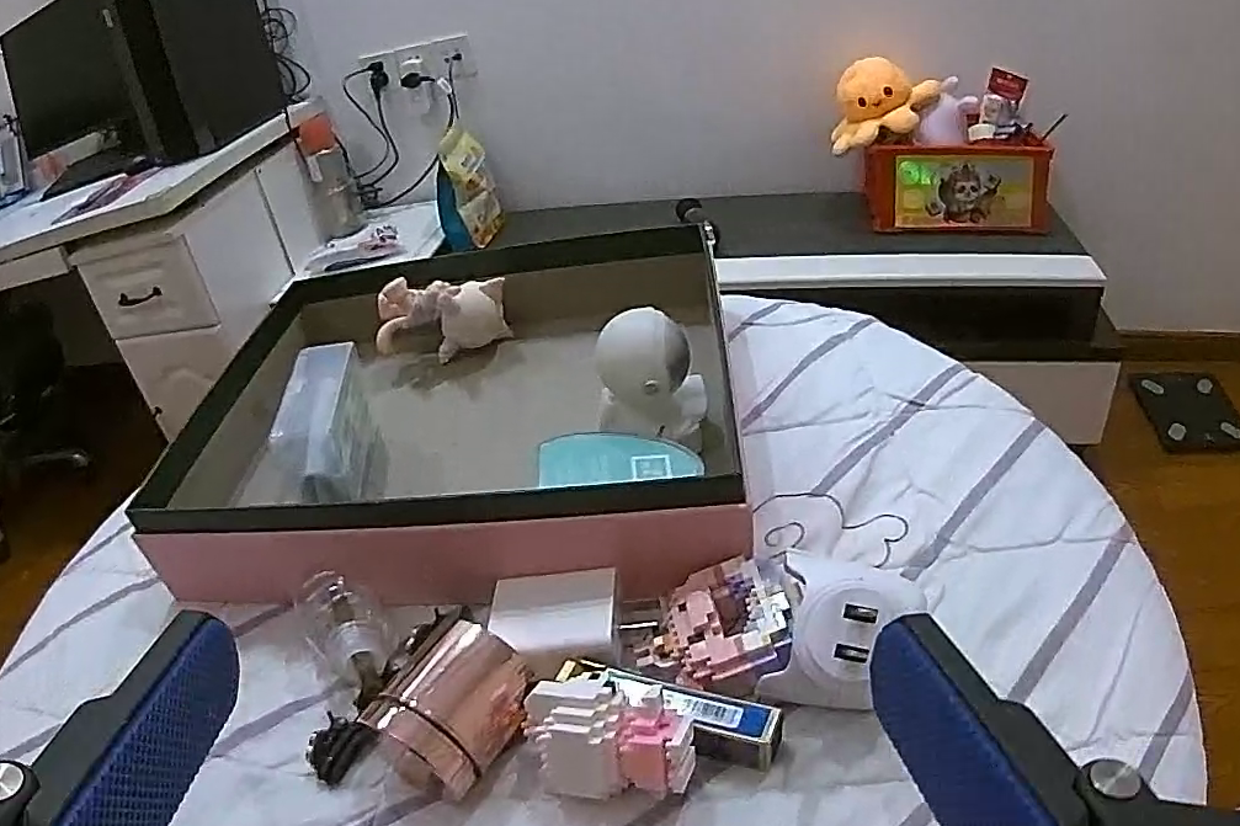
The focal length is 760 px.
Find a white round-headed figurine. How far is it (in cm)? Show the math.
Location: (642, 353)
Edge pixels: (601, 381), (692, 373)
Apparent size = sqrt((692 - 601)^2 + (381 - 373)^2) = 91 px
True size: about 4.1 cm
Depth = focal length * true size / apparent size = 760 * 4.1 / 91 = 34.2 cm
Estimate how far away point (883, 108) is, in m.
1.095
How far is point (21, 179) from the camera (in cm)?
176.6
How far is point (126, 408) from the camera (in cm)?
206.9
